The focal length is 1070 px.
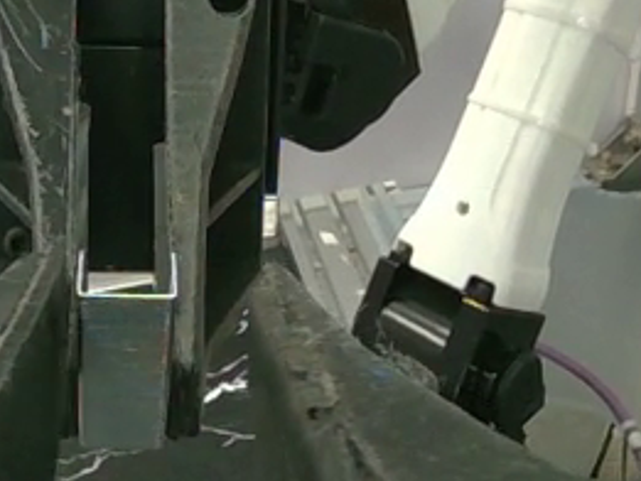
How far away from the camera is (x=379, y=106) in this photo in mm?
353

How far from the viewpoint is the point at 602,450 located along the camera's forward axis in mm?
639

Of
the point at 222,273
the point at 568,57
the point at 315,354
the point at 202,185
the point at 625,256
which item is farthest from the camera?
the point at 625,256

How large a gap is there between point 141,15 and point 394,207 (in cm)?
63.9

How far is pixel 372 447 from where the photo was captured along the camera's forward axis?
86 millimetres

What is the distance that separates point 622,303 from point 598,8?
0.289 m

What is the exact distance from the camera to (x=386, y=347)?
0.542m

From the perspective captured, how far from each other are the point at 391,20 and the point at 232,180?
167 mm

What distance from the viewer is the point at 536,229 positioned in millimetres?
523

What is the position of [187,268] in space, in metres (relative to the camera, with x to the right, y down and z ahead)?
(-0.021, 0.004, 0.163)

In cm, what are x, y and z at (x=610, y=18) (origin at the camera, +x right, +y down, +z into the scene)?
(13.1, -10.3, 50.3)

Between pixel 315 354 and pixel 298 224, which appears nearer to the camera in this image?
pixel 315 354

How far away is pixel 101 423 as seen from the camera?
0.154 m

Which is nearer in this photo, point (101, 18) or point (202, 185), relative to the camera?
point (202, 185)

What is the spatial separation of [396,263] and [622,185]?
365mm

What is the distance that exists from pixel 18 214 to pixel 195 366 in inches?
2.49

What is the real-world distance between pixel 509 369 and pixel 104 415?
398mm

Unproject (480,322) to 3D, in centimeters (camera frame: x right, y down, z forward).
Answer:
(7.2, 3.7, 51.6)

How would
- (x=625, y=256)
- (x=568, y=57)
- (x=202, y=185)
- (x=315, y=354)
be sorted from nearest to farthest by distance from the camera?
(x=315, y=354) < (x=202, y=185) < (x=568, y=57) < (x=625, y=256)

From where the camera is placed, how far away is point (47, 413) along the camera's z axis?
12.0 centimetres

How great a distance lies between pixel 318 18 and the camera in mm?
322

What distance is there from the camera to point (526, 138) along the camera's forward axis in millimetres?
512
